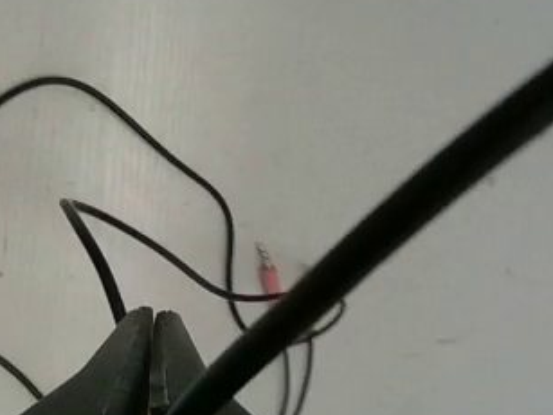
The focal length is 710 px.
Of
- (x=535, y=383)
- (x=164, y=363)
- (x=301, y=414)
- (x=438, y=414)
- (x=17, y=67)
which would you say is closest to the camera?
(x=164, y=363)

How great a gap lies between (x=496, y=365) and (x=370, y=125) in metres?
0.246

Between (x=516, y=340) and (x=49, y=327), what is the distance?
39.0 cm

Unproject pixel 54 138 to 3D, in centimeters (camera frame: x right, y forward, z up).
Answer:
(-10.3, 32.0, 3.2)

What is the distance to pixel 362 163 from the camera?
0.443 meters

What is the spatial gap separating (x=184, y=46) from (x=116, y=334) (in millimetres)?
256

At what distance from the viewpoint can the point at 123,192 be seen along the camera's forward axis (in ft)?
1.138

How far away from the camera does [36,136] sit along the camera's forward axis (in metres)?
0.315

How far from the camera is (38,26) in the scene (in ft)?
1.005

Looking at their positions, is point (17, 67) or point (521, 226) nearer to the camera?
point (17, 67)

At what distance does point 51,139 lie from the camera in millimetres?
319

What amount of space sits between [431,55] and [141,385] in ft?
1.299

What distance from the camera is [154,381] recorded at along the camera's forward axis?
0.333ft

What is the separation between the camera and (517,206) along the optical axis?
1.788 feet

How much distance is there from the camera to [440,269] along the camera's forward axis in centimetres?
50.7

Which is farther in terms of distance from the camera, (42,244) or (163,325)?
(42,244)

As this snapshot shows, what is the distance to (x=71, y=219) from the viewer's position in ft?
1.089

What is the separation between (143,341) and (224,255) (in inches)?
10.83

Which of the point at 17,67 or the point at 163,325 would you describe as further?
the point at 17,67

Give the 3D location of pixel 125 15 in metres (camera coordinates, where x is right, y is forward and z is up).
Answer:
(-0.072, 0.331, 0.090)

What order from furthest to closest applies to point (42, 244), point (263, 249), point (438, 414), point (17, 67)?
1. point (438, 414)
2. point (263, 249)
3. point (42, 244)
4. point (17, 67)

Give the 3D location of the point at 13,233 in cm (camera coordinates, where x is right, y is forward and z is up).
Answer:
(-12.2, 31.6, -1.2)

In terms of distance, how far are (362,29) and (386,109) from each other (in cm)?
5.2
